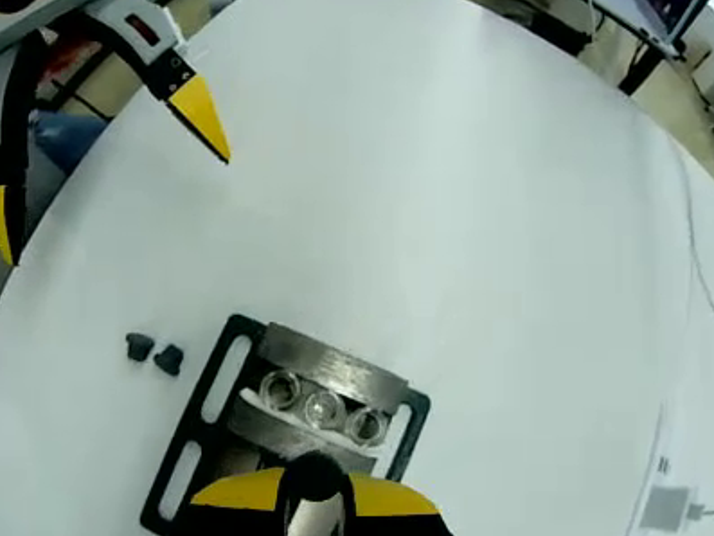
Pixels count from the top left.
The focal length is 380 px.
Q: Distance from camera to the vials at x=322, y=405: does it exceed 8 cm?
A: yes
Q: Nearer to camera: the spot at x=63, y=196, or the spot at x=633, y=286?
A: the spot at x=63, y=196
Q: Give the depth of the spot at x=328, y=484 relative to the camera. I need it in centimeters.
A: approximately 11.2 cm
